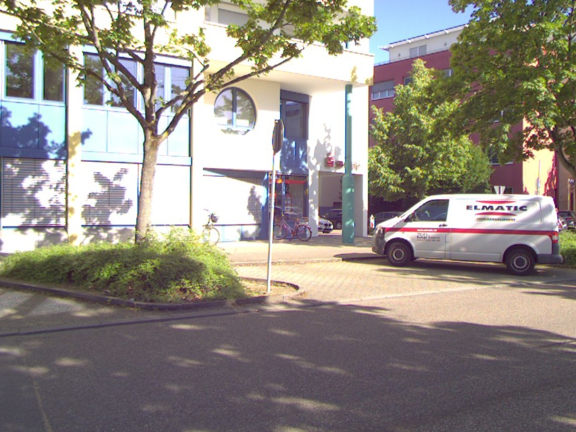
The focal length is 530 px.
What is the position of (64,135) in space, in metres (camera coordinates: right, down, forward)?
(-6.77, -2.35, 15.85)

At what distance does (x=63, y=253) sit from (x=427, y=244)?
29.6ft

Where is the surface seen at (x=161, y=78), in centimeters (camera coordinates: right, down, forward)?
(-425, -443, 1765)

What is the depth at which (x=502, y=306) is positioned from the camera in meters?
8.72

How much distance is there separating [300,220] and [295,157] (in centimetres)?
339

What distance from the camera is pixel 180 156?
17889 millimetres

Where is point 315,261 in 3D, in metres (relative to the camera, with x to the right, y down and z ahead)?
(0.71, 1.15, 14.19)

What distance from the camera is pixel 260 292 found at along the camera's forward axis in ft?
29.4

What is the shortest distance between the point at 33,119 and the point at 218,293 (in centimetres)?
1019

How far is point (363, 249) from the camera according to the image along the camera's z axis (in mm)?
17055

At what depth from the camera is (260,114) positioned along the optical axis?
21.4 m

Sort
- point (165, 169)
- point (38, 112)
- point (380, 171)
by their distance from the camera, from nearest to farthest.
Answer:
1. point (38, 112)
2. point (165, 169)
3. point (380, 171)

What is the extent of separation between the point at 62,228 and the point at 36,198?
114 centimetres

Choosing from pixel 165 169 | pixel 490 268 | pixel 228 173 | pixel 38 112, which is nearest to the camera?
pixel 490 268

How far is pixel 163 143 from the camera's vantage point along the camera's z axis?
17609mm

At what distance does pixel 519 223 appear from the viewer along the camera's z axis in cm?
1349

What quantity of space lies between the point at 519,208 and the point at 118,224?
11.8m

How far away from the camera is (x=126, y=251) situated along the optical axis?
31.2ft

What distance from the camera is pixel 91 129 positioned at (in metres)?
16.4

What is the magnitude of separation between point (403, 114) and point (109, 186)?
2002cm

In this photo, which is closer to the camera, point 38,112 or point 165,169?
point 38,112

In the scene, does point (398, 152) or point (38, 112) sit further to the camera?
point (398, 152)
